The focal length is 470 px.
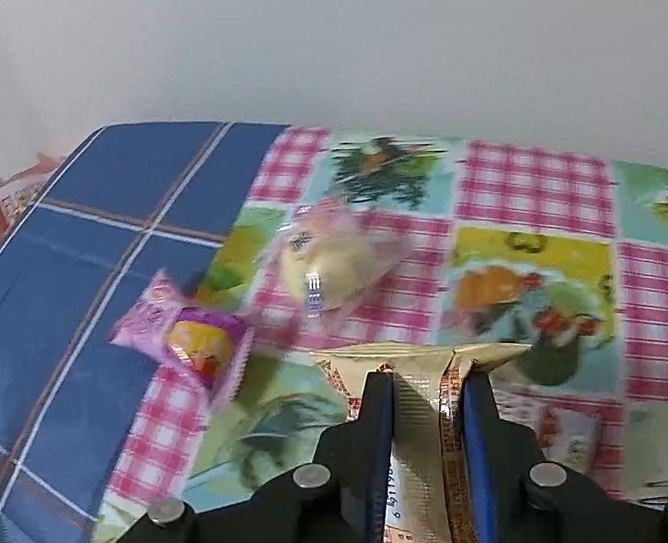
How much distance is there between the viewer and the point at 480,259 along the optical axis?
308mm

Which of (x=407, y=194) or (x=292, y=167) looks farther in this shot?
(x=292, y=167)

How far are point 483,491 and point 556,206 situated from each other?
0.30 meters

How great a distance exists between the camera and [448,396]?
0.11 metres

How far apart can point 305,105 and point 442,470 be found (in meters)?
0.39

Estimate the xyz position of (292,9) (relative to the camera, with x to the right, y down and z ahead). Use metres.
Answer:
(-0.046, -0.234, 0.380)

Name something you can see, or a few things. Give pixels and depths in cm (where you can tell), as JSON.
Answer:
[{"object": "clear-wrapped bun", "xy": [332, 261]}, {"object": "pink candy packet", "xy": [194, 338], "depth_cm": 26.4}]

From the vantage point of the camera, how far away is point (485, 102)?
0.37 m

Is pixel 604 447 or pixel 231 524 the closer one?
pixel 231 524

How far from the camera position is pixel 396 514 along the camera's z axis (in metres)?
0.12

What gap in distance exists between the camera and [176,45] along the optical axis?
0.45m

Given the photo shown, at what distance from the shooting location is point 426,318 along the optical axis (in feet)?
0.95

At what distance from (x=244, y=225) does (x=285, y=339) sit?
0.377 feet

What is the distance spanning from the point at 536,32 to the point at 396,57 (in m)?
0.12

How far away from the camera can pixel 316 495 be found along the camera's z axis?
0.07 m

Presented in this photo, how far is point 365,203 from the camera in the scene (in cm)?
35.9

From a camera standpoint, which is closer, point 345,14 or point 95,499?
point 95,499

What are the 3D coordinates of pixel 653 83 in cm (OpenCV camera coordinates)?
(25.4, -15.7, 29.8)
